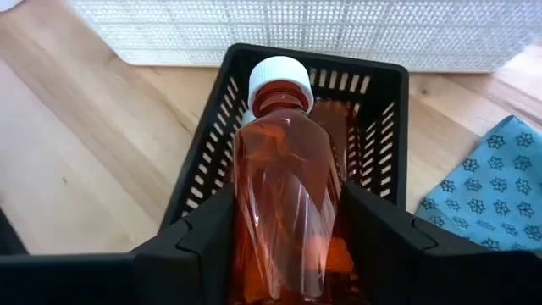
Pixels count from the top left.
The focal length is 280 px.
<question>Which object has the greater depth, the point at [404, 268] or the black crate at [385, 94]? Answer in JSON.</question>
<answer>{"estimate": "black crate at [385, 94]"}</answer>
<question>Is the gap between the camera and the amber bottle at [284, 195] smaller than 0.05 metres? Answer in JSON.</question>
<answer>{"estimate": false}</answer>
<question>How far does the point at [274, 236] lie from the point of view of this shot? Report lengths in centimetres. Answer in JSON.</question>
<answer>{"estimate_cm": 7.9}</answer>
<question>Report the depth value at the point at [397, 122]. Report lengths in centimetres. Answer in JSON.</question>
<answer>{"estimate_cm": 14.9}</answer>
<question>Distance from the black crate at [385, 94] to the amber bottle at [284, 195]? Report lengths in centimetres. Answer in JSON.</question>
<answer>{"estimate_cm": 12.1}</answer>
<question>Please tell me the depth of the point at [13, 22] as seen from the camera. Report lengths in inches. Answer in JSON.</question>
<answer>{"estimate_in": 11.1}</answer>
